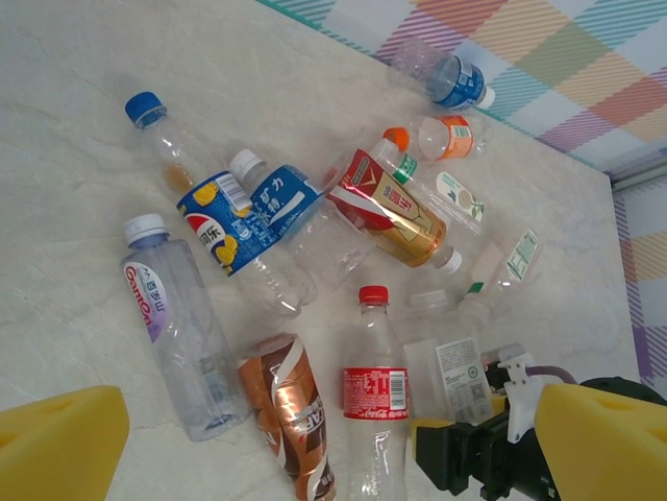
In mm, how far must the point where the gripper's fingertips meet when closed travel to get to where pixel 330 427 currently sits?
337

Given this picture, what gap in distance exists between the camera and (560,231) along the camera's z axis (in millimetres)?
673

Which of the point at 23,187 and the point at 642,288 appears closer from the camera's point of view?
the point at 23,187

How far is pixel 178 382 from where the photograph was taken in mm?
314

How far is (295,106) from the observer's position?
1.560 feet

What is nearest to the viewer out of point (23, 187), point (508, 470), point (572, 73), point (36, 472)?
point (36, 472)

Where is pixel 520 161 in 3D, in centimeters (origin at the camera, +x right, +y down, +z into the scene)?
(31.6, -14.8, 66.6)

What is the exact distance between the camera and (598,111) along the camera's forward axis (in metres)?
0.653

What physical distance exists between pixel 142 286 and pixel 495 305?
1.307 ft

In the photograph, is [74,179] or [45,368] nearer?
[45,368]

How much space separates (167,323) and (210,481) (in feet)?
0.466

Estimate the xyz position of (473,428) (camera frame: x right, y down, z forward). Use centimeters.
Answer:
(13.0, 15.7, 36.2)

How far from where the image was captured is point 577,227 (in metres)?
0.701

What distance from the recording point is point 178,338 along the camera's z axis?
31.6cm

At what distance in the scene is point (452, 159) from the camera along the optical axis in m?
0.586

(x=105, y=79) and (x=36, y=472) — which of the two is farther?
(x=105, y=79)

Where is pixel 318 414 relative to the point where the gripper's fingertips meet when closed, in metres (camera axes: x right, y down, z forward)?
(-0.008, 0.101, 0.248)

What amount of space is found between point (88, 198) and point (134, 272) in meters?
0.091

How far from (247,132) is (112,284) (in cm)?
20.6

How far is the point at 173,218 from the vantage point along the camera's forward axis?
37.8 centimetres

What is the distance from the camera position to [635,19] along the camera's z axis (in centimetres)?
49.8

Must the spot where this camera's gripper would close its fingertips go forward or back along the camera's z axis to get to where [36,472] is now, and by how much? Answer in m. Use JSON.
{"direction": "back", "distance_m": 0.027}

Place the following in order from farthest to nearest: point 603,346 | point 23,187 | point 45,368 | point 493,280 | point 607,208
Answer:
point 607,208, point 603,346, point 493,280, point 23,187, point 45,368

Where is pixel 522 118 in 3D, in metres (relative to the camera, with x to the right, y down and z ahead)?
(0.328, -0.224, 0.683)

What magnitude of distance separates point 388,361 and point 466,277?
210 millimetres

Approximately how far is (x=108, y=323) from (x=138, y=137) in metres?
0.172

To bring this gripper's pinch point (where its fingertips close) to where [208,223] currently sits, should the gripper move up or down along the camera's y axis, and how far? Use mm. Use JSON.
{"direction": "up", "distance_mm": 59}
